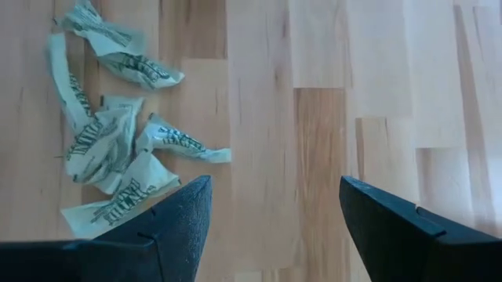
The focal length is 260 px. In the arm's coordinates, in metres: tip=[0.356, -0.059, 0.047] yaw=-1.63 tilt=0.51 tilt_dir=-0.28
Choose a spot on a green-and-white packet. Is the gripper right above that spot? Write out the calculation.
Green-and-white packet: at (149, 180)
Spot straight below the gripper: (258, 182)
Offset right in the image: about -0.065 m
Offset up in the image: about 0.001 m
Image right, in the arm's axes = (cos(yaw), sin(yaw)) = (cos(-1.63), sin(-1.63)) = (-0.059, -0.998)
Image up, in the arm's axes = (-sin(yaw), cos(yaw)) = (0.998, -0.059)
Move = offset right * image right + offset up * image up = -0.065 * (-0.059, -0.998) + 0.001 * (0.998, -0.059) = (0.005, 0.065) m
Target = tip + move = (0.356, -0.059) + (0.005, 0.065) = (0.361, 0.006) m
Distance to move = sqrt(0.005^2 + 0.065^2) = 0.065 m
Lined up (within 0.02 m)? 0.065 >= 0.02, so no
